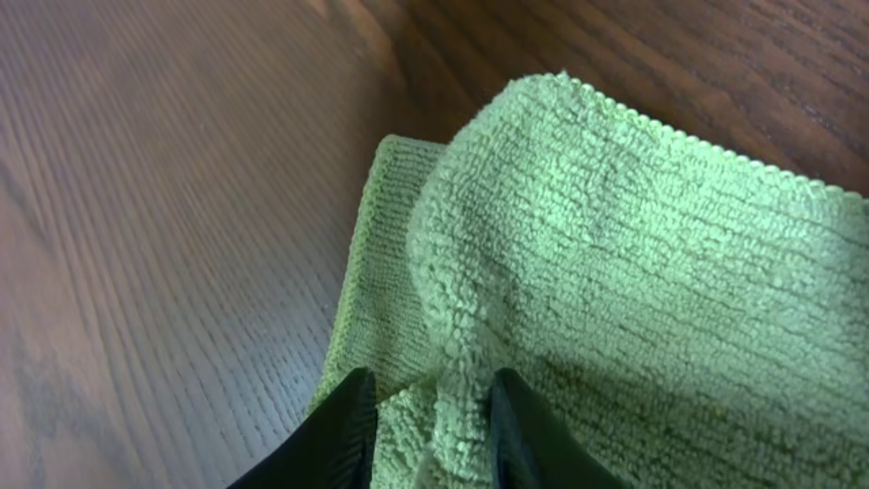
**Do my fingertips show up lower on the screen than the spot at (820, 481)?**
no

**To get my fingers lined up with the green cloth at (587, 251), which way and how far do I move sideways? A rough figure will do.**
4 centimetres to the right

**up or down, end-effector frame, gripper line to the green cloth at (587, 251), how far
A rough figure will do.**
2 centimetres up

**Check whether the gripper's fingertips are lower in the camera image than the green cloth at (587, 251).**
yes

